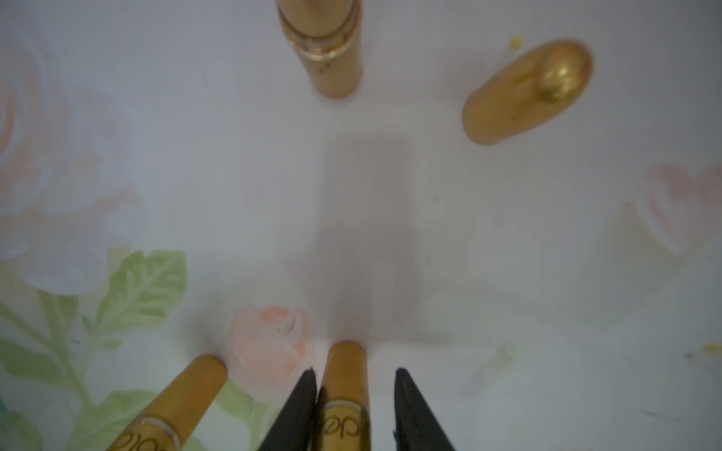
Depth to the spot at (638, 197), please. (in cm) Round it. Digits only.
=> 10
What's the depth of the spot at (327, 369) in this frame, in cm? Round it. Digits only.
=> 10
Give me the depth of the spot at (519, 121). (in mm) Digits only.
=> 71
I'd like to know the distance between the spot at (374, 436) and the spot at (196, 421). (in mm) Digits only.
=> 79
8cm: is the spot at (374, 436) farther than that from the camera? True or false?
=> true
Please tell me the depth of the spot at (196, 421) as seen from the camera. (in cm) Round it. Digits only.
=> 10
